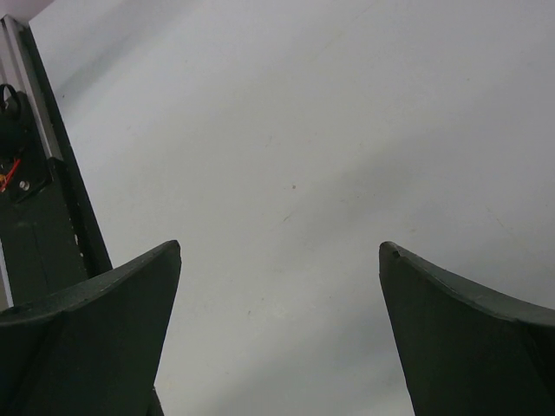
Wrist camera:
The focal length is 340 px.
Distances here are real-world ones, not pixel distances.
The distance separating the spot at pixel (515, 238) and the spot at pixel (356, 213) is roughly 15 centimeters.
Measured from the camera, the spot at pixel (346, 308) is 33 centimeters away.
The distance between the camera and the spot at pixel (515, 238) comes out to 31 centimeters.
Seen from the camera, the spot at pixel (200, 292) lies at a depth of 38 centimeters.
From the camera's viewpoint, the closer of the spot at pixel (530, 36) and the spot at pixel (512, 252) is the spot at pixel (512, 252).
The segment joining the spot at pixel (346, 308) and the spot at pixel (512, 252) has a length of 16 centimeters.
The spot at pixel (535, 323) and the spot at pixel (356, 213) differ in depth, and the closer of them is the spot at pixel (535, 323).
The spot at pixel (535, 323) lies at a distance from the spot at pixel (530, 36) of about 41 centimeters.
